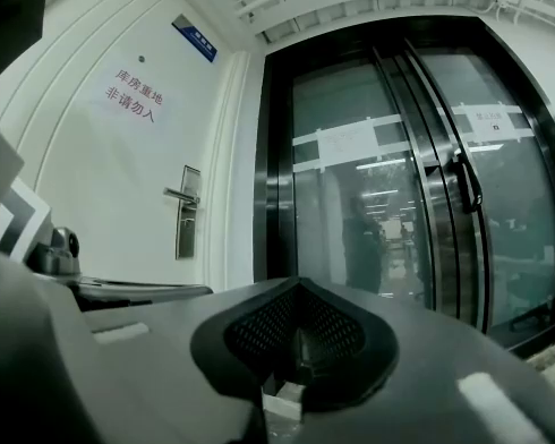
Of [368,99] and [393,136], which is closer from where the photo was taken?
[393,136]

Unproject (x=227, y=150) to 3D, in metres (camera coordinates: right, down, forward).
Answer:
(-0.234, -0.314, 0.720)

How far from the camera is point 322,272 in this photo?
2.691 feet

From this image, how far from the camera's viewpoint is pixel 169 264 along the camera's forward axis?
21.22 inches

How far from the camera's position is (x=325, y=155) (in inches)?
33.74

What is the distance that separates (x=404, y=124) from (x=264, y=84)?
983 mm

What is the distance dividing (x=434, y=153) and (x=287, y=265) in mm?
943

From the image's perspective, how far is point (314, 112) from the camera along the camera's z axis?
3.010 ft

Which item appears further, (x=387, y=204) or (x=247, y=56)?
(x=247, y=56)

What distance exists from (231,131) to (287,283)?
812 millimetres

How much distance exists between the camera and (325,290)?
0.095 metres

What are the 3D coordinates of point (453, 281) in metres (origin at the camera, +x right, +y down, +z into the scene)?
(0.733, 0.297, 0.502)

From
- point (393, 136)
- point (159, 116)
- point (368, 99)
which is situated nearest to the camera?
point (159, 116)

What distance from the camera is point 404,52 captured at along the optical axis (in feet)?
1.920

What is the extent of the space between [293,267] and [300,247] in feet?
0.368

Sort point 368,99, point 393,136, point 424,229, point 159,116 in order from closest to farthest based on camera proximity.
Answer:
point 159,116 < point 424,229 < point 393,136 < point 368,99

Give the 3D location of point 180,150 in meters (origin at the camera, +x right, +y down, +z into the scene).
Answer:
(-0.369, -0.252, 0.573)

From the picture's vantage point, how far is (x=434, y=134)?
555mm

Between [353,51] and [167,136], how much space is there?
54.01 inches

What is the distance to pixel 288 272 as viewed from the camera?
0.902 meters

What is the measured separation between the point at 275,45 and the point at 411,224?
1.741 m

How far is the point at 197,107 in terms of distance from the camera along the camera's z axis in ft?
2.017

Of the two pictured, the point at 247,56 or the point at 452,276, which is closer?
the point at 452,276
